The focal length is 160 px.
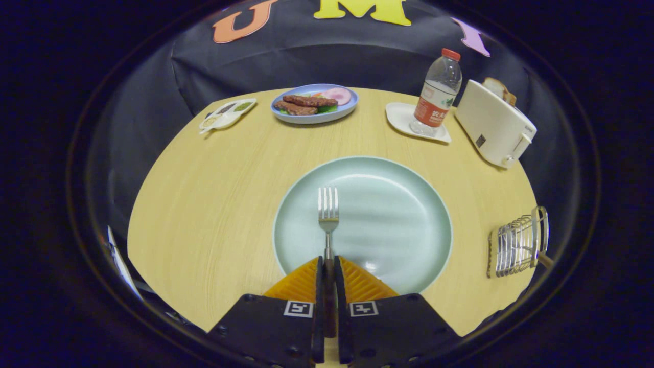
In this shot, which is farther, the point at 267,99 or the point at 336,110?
the point at 267,99

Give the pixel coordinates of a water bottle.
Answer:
[437,95]

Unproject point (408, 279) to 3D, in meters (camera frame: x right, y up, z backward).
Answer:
(0.086, -0.118, -0.141)

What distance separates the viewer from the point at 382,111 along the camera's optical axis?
346 millimetres

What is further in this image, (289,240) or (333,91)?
(333,91)

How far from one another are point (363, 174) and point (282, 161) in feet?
0.431

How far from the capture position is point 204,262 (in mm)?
154

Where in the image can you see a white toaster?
(494, 124)

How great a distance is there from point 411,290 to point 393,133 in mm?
304

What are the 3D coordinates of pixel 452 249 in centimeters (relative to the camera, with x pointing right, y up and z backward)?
(16.1, -9.3, -15.9)

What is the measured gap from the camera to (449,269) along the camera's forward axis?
0.142 m

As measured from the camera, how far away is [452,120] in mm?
328

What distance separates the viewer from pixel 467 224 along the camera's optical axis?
0.177 meters

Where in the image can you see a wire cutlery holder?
(518, 243)

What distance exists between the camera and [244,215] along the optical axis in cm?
19.9

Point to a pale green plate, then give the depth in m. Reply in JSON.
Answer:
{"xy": [409, 220], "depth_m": 0.186}

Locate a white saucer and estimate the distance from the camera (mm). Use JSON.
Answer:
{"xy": [399, 118], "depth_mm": 320}

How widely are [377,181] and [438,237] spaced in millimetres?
120

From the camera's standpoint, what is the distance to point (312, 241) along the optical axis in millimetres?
176

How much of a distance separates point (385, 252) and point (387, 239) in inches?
0.70

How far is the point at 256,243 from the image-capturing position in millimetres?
177

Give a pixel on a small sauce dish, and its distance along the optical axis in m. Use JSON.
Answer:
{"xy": [227, 115], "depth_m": 0.346}

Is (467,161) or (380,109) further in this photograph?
(380,109)
